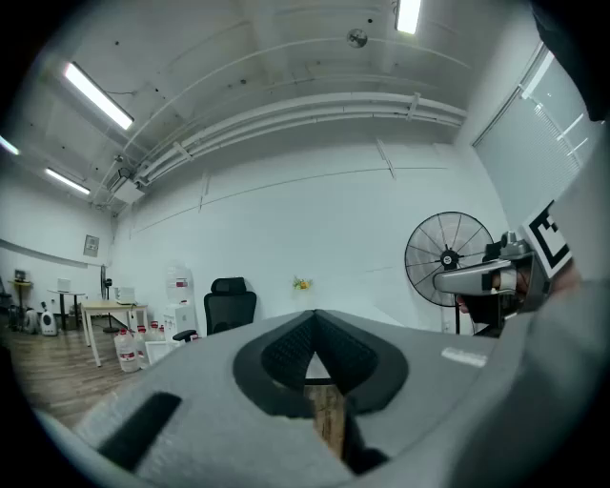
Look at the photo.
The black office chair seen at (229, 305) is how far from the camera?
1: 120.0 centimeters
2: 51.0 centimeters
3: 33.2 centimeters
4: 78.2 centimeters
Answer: 1
